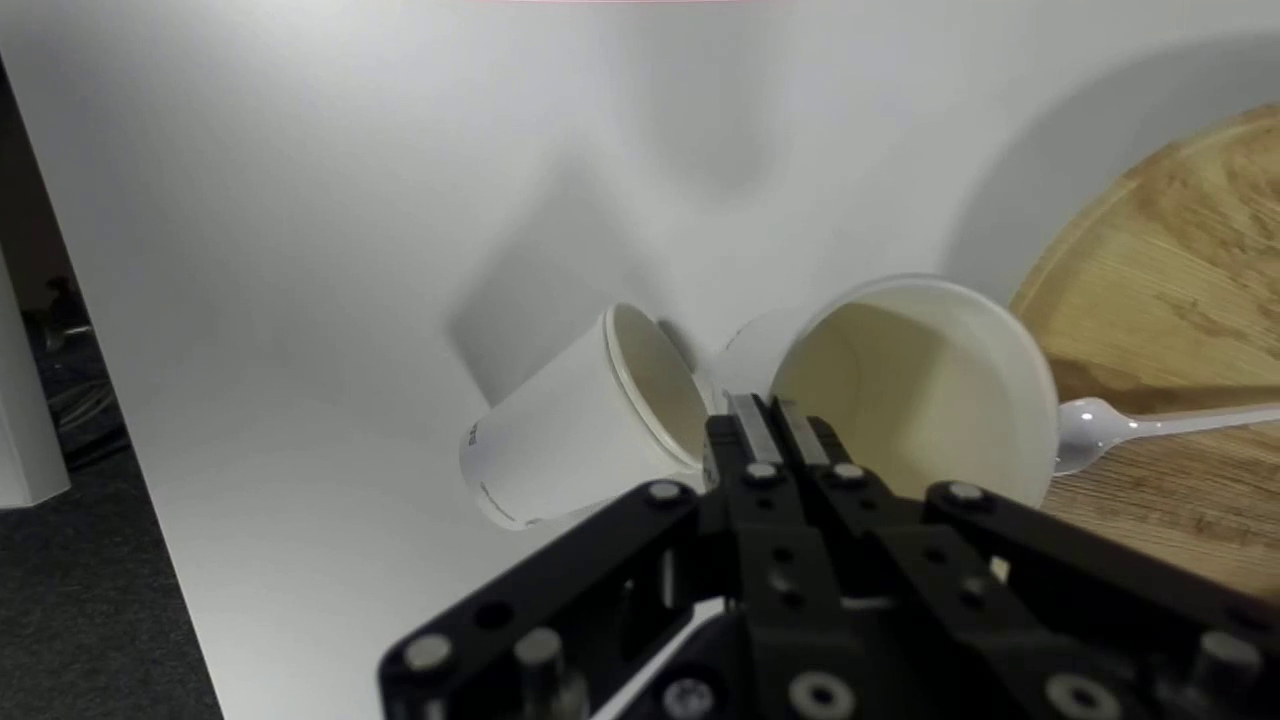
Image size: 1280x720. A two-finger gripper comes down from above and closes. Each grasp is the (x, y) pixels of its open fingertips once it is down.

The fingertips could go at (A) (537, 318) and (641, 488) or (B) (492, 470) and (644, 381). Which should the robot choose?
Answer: A

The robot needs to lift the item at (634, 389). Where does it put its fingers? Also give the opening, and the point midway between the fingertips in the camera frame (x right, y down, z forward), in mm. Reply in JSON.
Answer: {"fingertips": [[516, 350], [614, 499]], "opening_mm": 72, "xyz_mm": [-29, 25, 287]}

